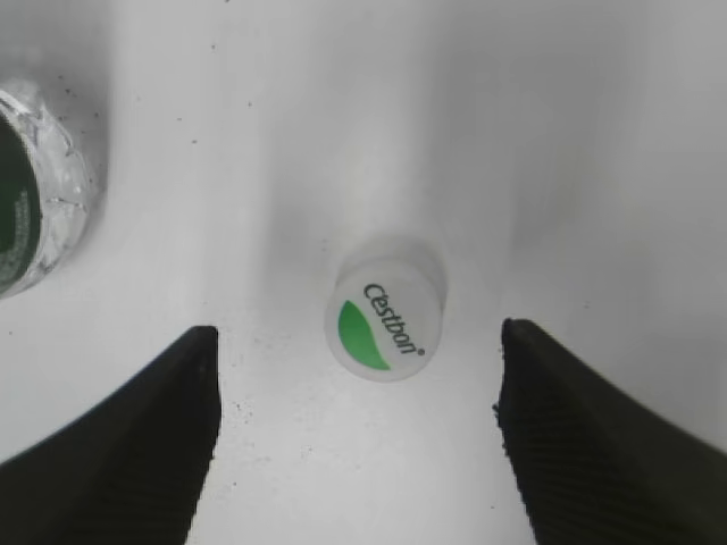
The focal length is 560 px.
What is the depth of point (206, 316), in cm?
16.5
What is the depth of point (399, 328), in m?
0.14
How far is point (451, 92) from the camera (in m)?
0.14
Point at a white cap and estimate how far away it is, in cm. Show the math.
Pixel: (384, 309)
Opposite edges: (384, 258), (384, 380)
Apparent size = 380 - 258 = 122 px
Physical size ≈ 3.3 cm
Depth = focal length * physical size / apparent size = 560 * 3.3 / 122 = 15.1 cm
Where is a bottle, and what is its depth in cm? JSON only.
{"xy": [47, 178], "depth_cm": 13.7}
